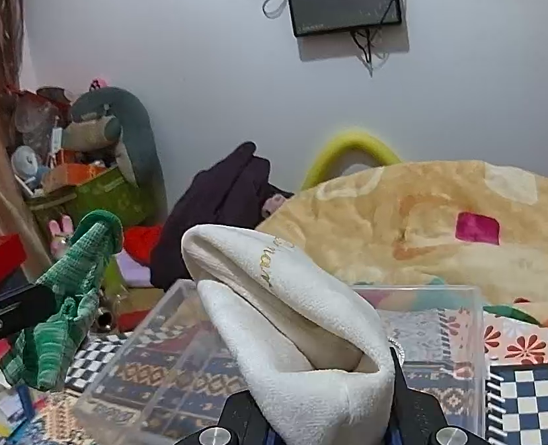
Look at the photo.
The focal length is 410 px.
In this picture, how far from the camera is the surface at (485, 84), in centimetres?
130.7 cm
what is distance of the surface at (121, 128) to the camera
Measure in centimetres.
171.8 cm
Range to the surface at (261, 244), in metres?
0.121 m
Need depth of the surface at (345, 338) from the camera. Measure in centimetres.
9.3 cm
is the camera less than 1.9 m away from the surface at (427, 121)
Yes
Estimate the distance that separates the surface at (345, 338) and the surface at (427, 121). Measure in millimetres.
1521 mm
